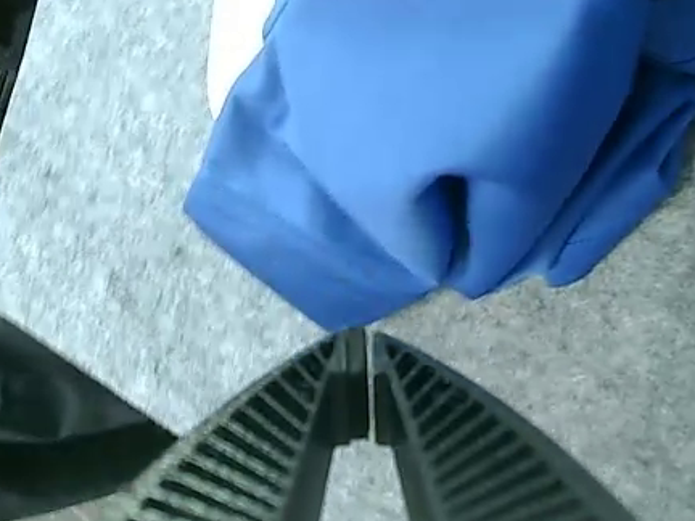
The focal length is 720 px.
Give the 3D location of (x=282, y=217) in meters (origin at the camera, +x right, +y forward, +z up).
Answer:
(-0.021, 0.236, 0.014)

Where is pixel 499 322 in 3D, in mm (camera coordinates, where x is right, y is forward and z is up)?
(55, 259, -22)

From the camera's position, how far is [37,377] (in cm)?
74.4

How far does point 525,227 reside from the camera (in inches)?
7.34

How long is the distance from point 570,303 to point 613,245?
2.5 centimetres

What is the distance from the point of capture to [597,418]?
239 mm

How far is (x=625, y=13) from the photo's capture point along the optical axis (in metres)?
0.140

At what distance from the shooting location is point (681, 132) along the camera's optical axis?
0.690ft

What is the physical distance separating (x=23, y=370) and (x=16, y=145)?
14.87 inches

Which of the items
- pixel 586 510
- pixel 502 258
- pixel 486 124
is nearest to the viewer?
pixel 586 510

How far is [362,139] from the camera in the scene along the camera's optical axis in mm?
182

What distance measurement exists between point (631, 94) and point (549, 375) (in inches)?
3.98

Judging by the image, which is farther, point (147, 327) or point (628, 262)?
point (147, 327)

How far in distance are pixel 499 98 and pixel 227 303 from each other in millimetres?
202

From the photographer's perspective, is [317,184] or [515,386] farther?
[515,386]

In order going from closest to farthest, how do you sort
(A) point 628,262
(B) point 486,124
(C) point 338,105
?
(B) point 486,124 → (C) point 338,105 → (A) point 628,262

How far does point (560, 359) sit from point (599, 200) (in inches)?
2.38

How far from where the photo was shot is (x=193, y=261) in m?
0.342

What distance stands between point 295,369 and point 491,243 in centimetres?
9.6

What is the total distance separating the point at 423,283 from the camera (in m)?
0.234

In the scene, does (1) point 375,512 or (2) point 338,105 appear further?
(1) point 375,512

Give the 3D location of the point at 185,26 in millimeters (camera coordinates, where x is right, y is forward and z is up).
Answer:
(-78, 354, 113)

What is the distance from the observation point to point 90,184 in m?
0.383
